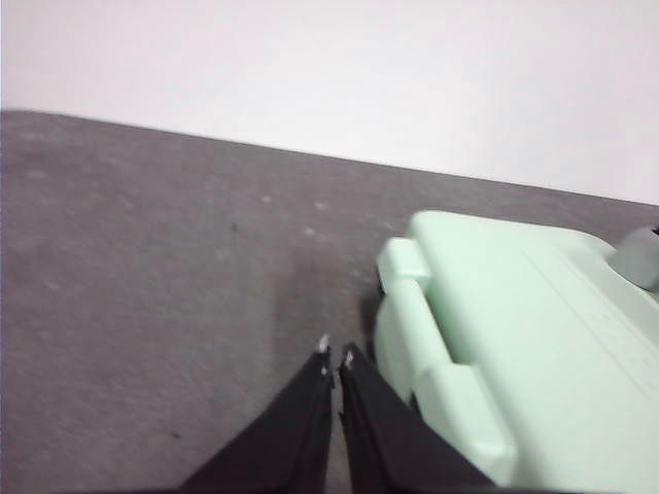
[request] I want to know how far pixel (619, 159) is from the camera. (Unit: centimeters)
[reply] 77.7 cm.
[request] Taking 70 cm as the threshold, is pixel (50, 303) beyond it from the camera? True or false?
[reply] False.
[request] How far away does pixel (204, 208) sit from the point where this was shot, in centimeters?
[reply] 48.5 cm.
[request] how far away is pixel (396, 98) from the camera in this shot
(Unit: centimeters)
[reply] 69.2 cm.
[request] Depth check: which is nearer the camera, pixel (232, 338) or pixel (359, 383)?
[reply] Pixel (359, 383).
